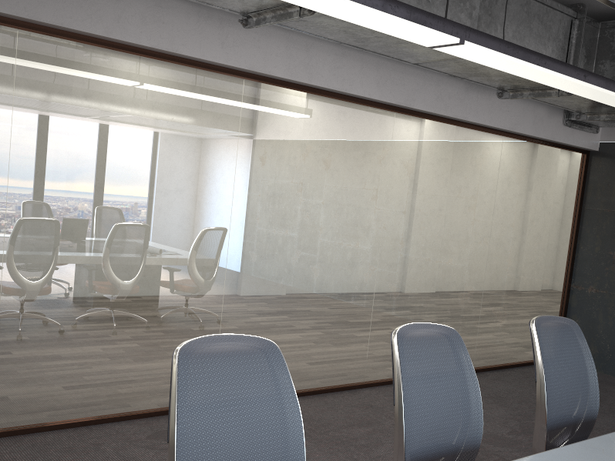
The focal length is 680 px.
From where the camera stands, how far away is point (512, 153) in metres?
6.96

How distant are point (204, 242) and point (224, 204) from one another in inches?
12.3

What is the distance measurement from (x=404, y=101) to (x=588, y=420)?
3.14m

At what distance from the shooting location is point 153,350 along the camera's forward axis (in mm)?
4612

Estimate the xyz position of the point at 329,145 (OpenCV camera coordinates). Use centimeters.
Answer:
(17, -67, 542)

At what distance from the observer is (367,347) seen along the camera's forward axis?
234 inches

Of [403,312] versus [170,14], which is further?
[403,312]

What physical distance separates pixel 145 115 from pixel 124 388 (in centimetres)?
181

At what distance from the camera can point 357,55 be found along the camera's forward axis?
533 cm

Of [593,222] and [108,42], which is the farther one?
[593,222]

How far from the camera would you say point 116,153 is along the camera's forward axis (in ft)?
14.1

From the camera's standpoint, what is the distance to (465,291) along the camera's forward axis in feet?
22.1

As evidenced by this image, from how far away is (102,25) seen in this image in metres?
4.03

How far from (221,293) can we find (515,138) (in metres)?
3.68

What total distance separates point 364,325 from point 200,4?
116 inches

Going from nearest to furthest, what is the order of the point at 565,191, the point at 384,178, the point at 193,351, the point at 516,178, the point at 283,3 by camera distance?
the point at 193,351 < the point at 283,3 < the point at 384,178 < the point at 516,178 < the point at 565,191

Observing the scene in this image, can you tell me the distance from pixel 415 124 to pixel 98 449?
372cm

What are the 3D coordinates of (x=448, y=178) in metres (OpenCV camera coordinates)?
(1.31, -0.48, 6.39)

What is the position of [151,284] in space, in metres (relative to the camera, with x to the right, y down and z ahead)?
(-1.05, 0.36, 4.55)

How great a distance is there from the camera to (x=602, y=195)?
7.72 meters

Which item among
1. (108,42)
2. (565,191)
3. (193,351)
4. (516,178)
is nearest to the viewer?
(193,351)

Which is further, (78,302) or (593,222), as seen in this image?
(593,222)

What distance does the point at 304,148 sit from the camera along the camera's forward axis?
5264mm
